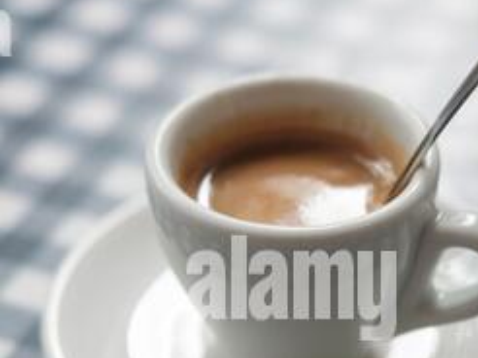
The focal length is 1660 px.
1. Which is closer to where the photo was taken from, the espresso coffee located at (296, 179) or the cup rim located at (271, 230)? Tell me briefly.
The cup rim sits closer.
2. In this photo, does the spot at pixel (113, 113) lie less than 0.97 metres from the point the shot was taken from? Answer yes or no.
yes
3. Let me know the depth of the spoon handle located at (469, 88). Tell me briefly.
It's 0.371 metres away.
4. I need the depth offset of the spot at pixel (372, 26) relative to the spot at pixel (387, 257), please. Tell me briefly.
Around 0.168 metres deeper.
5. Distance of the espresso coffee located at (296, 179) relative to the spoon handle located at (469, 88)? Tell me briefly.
Approximately 0.060 metres.
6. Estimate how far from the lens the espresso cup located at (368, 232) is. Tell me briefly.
About 0.360 metres from the camera.
